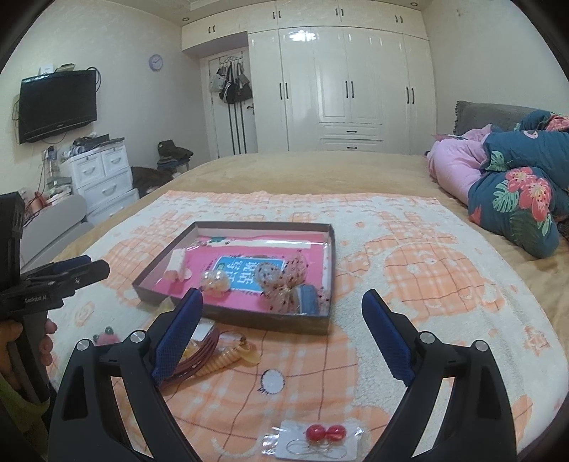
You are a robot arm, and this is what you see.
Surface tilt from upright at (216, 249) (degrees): 89°
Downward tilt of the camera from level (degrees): 28°
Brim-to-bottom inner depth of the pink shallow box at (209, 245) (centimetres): 3 centimetres
